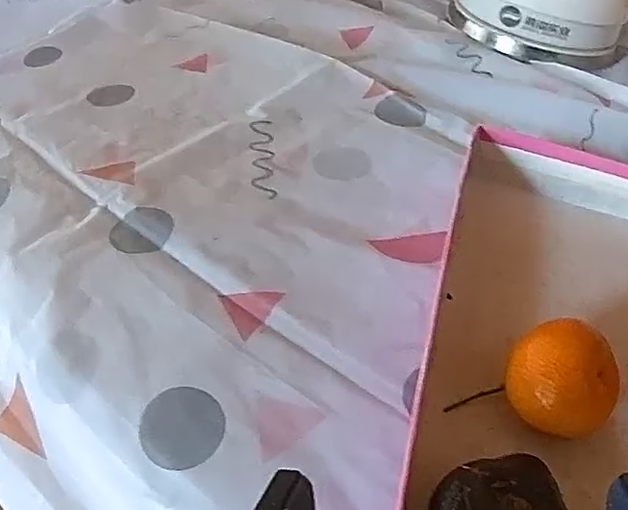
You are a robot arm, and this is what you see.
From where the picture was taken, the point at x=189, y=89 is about 353 mm away.
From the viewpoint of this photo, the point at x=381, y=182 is 289 mm away.
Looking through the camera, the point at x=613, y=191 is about 272 mm away.
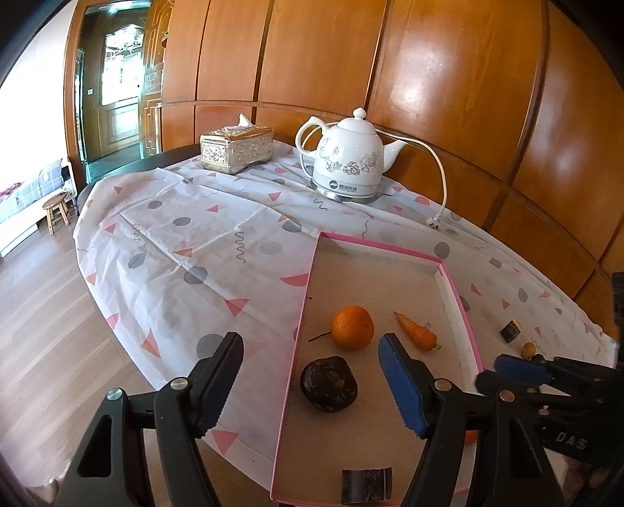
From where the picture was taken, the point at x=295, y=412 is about 163 mm away.
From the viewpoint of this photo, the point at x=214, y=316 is 220 mm away.
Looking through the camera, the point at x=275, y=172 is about 530 mm away.
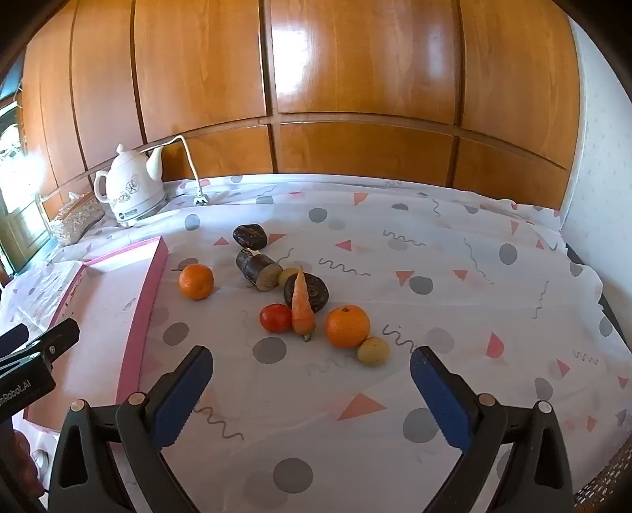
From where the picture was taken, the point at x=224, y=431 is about 145 mm away.
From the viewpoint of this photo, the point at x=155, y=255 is 275 mm away.
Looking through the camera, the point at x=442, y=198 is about 427 mm away.
